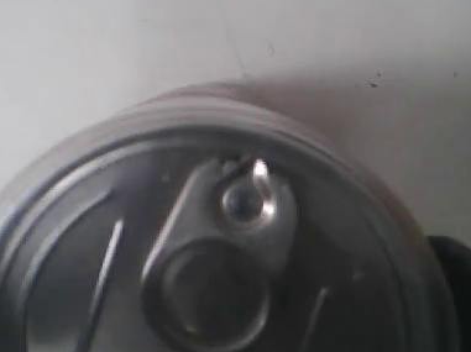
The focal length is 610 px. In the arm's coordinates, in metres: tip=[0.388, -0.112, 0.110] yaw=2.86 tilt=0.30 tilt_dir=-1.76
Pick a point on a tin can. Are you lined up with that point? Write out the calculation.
Tin can: at (192, 276)
Going straight down, the gripper lands at: (183, 281)
Gap right in the picture ~ 0.001 m
Gap up in the picture ~ 0.010 m
Picture right, in the arm's axes = (cos(yaw), sin(yaw)) = (cos(2.86), sin(2.86)) = (-0.961, 0.278)
Picture up, in the arm's axes = (-sin(yaw), cos(yaw)) = (-0.278, -0.961)
Move = gap right * picture right + gap up * picture up = 0.001 * (-0.961, 0.278) + 0.010 * (-0.278, -0.961) = (-0.004, -0.009) m
Target = tip + move = (0.388, -0.112) + (-0.004, -0.009) = (0.384, -0.121) m
Length of the move = sqrt((-0.004)**2 + (-0.009)**2) = 0.010 m
Lined up (within 0.02 m)? 0.010 < 0.02, so yes
